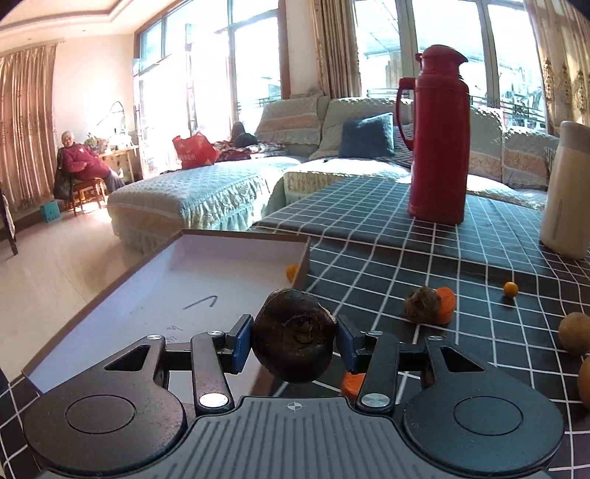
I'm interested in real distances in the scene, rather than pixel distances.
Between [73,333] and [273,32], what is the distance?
3.203 metres

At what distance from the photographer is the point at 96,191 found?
2.780 metres

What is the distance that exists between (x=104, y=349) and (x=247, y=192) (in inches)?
50.48

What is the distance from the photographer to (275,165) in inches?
65.38

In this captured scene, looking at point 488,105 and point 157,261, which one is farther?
point 488,105

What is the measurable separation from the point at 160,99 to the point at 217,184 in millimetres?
3133

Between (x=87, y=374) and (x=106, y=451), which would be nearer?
(x=106, y=451)

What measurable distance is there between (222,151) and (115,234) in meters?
1.029

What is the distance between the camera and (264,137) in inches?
90.50

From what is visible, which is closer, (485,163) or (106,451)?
(106,451)

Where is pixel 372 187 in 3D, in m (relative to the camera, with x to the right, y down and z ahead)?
(0.230, -0.199, 0.776)

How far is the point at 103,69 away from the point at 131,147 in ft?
5.173

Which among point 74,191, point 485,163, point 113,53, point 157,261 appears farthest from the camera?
point 113,53

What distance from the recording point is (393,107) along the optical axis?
5.690 feet

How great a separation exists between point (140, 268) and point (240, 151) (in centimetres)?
171.1

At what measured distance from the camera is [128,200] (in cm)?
138.8

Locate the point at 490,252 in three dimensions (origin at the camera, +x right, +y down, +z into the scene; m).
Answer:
(0.323, -0.003, 0.371)

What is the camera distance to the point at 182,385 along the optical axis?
0.658 feet

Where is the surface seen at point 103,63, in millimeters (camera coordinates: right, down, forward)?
(-3073, -3080, 2764)

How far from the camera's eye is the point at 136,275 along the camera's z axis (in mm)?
303

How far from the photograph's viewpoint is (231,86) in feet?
8.970

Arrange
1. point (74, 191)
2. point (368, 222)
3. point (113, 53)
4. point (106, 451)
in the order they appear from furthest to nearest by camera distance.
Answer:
point (113, 53) → point (74, 191) → point (368, 222) → point (106, 451)

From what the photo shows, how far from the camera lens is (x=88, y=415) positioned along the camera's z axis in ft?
0.150
